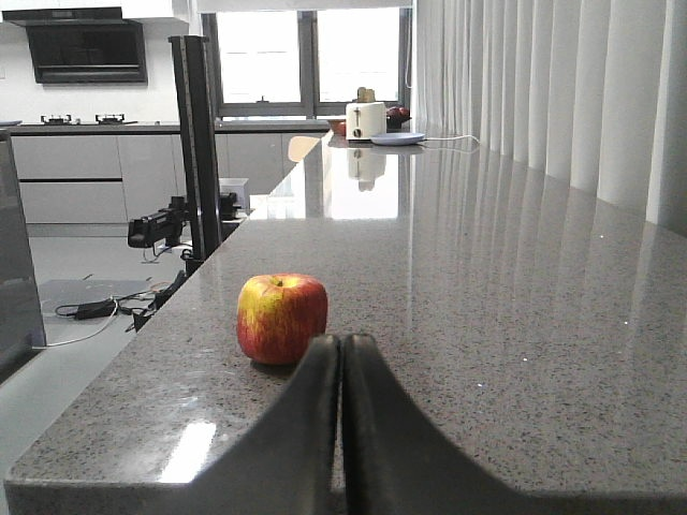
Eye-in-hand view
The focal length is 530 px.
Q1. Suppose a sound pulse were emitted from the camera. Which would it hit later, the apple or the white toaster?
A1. the white toaster

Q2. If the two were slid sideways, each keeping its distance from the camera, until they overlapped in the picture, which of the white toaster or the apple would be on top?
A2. the apple

